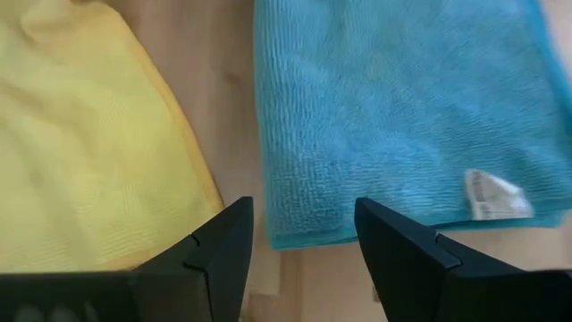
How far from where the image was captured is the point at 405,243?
0.075 metres

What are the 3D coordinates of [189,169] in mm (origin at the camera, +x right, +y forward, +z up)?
(-46, 142, -5)

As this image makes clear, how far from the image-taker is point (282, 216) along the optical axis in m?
0.116

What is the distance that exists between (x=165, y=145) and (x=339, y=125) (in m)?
0.085

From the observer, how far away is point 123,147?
141 mm

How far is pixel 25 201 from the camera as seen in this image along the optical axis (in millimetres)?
137

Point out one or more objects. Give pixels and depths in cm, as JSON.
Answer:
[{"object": "yellow towel", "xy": [89, 153], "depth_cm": 14.0}, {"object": "white label", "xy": [494, 195], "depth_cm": 11.9}]

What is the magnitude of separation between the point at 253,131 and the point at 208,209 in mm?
44

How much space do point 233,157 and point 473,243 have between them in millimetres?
122

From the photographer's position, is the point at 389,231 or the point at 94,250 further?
the point at 94,250

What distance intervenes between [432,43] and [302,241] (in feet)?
0.369

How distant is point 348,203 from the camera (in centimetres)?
11.6

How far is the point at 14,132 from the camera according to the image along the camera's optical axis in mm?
143

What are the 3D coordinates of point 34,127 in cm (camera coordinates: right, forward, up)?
(-12.4, 14.2, 1.6)

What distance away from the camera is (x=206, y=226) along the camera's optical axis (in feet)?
0.257

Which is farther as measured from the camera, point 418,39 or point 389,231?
point 418,39

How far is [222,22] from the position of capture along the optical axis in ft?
0.527

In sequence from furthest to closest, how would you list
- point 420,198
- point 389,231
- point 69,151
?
point 69,151, point 420,198, point 389,231
